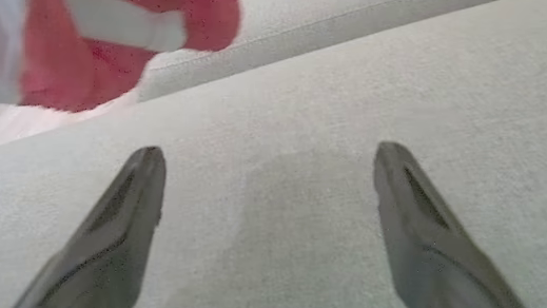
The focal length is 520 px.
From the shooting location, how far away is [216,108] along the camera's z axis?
0.397 meters

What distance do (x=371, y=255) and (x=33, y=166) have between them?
31.2 centimetres

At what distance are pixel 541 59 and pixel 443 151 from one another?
105 mm

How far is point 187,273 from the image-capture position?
0.830ft

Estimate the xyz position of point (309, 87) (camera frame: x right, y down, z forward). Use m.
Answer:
(0.026, -0.049, 0.375)

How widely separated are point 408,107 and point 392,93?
24 millimetres

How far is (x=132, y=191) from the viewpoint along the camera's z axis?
0.093 metres

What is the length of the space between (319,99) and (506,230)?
166mm

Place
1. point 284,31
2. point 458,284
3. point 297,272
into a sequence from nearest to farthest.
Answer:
1. point 458,284
2. point 297,272
3. point 284,31

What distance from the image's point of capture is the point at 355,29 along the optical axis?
61.9cm

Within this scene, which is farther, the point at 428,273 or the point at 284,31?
the point at 284,31

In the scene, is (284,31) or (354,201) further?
(284,31)

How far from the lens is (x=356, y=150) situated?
289mm

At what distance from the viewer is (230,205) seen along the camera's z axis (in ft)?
0.931

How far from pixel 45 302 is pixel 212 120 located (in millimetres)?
310

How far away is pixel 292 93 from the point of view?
1.238ft

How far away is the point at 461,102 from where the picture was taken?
29.8 centimetres

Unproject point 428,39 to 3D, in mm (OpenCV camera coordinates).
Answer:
(118, -87, 393)

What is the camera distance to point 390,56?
15.05 inches

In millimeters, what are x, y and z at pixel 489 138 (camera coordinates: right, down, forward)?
(109, -8, 265)

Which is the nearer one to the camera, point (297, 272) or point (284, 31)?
point (297, 272)

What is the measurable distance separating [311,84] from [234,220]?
14.3 cm

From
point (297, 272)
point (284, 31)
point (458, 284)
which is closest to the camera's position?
point (458, 284)
